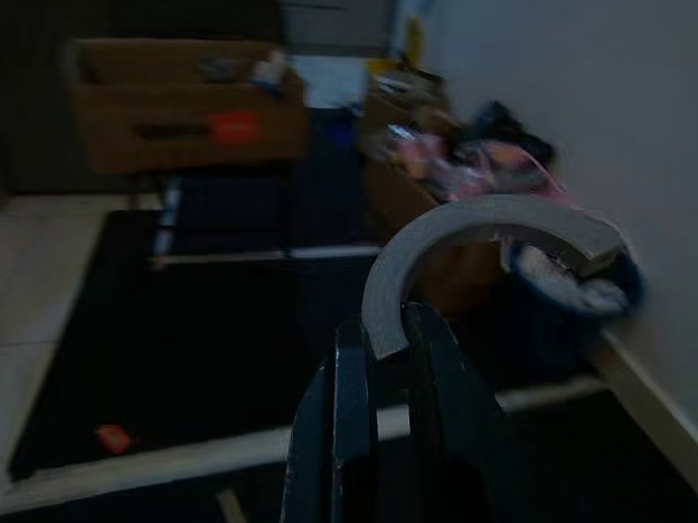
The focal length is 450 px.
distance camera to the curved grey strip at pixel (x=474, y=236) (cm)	10.8
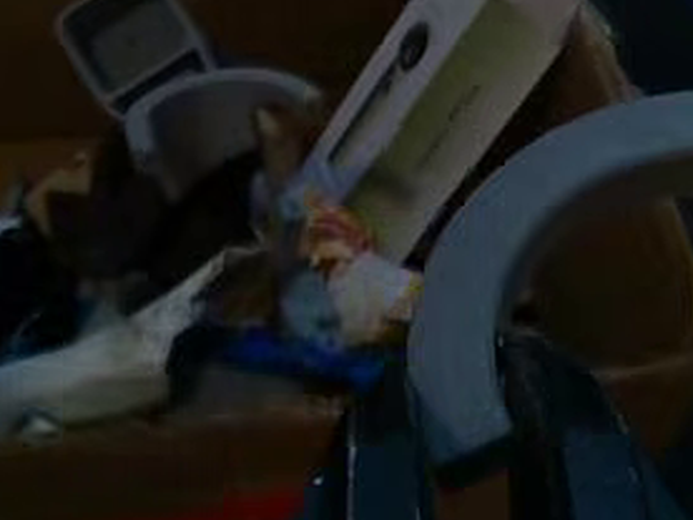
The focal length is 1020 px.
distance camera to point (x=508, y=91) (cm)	40.5
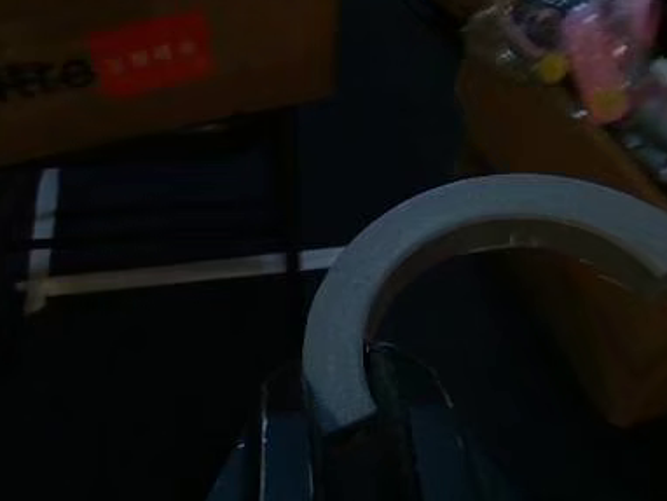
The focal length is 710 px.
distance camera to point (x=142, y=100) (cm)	59.2
